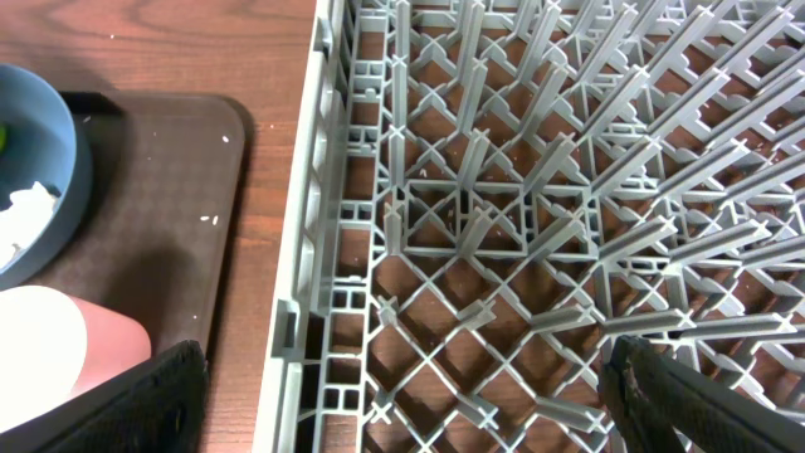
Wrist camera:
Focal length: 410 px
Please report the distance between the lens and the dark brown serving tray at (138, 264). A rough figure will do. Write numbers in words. thirteen inches
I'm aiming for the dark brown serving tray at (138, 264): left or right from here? left
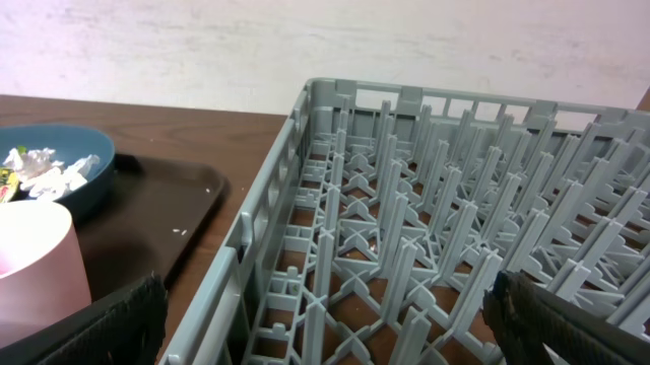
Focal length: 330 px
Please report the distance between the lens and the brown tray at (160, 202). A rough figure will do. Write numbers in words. fifteen inches
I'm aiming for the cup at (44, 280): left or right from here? left
